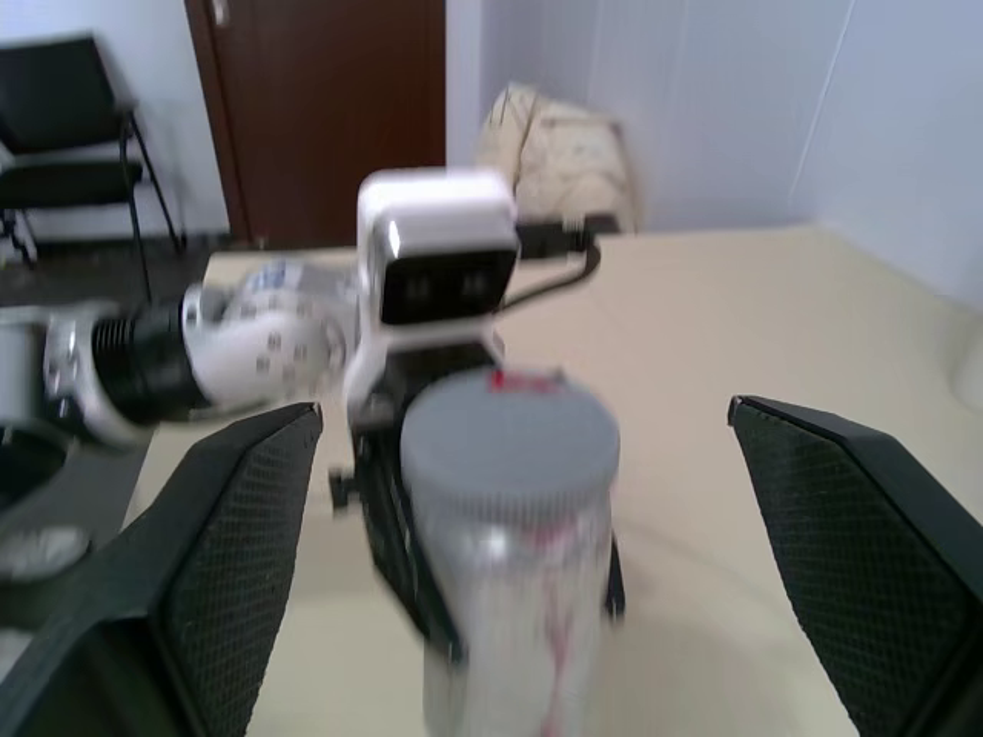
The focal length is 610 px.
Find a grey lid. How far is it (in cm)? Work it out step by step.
Pixel: (499, 446)
Edge pixels: (401, 440), (617, 452)
Size in the image = √((617 − 401)² + (452 − 440)²) = 216 px
Physical size ≈ 5.0 cm
Depth = focal length × physical size ÷ size in the image = 610 × 5.0 ÷ 216 = 14.1 cm
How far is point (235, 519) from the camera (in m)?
0.069
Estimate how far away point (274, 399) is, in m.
0.270
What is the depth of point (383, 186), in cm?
17.8
